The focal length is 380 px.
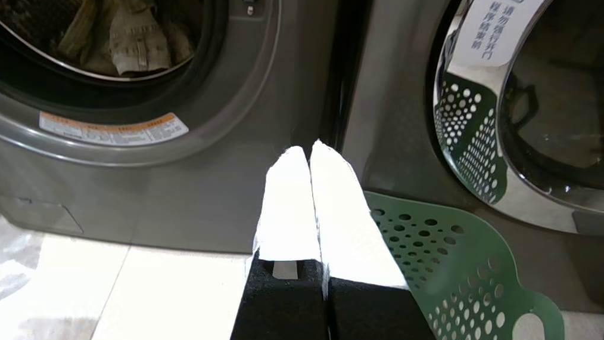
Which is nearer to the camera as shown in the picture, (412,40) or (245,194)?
(412,40)

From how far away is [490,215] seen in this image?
1.872 ft

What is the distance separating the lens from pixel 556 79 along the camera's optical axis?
397mm

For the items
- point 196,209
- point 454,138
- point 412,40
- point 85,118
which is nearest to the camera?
point 412,40

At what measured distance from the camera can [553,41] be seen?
36.5 centimetres

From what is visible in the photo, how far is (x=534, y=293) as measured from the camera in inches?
18.28

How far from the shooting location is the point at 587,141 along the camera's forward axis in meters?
0.452

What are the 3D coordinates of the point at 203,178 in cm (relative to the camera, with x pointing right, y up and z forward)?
(-15.9, -1.3, 61.3)

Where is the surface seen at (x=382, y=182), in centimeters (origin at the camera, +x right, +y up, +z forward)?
(11.6, -1.8, 56.7)

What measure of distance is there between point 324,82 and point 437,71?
0.139m

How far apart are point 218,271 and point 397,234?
0.385 m

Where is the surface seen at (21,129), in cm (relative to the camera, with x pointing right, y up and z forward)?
(-44.1, 6.4, 57.6)

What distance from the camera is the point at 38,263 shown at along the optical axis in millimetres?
774

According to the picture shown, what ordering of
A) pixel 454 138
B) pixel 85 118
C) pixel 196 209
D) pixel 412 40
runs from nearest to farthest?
pixel 412 40 < pixel 454 138 < pixel 85 118 < pixel 196 209

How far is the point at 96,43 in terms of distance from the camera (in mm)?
621

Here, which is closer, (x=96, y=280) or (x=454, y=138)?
(x=454, y=138)

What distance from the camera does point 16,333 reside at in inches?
27.05

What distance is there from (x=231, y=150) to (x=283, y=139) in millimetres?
81

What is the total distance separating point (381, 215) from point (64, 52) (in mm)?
584

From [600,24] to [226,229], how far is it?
60.9 cm

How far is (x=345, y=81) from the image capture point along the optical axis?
48.4cm

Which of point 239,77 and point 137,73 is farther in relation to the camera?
point 137,73

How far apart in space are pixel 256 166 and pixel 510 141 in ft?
1.103
